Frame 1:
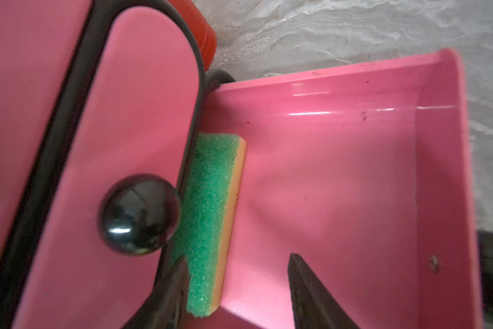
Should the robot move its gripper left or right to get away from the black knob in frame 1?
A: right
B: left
A
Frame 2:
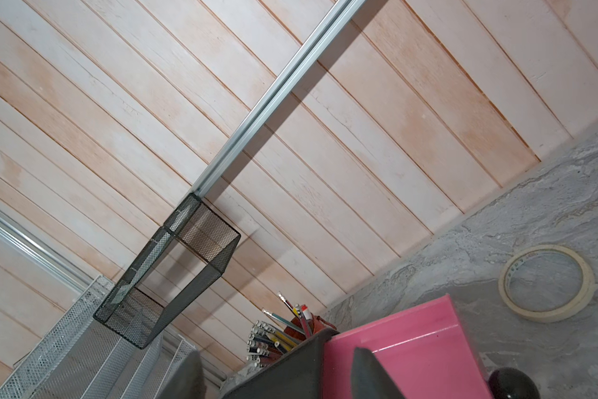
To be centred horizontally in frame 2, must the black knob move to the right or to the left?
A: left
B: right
A
